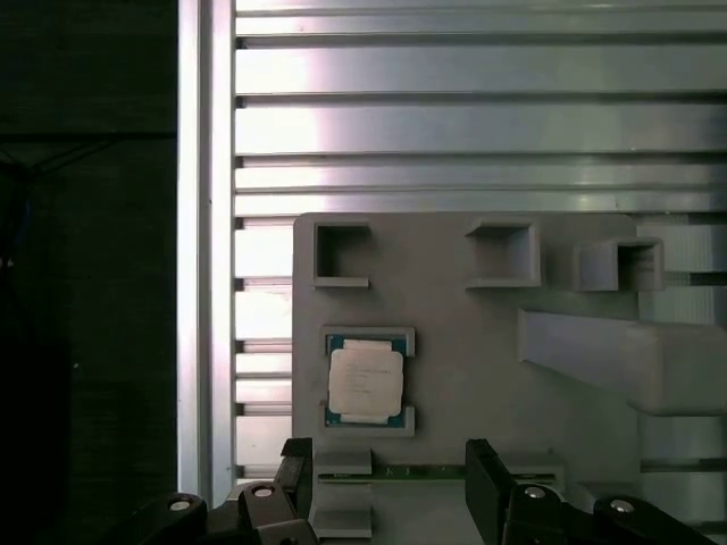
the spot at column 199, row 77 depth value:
29.3 centimetres
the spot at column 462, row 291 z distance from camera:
28.3 centimetres
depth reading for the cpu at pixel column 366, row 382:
26.6 centimetres
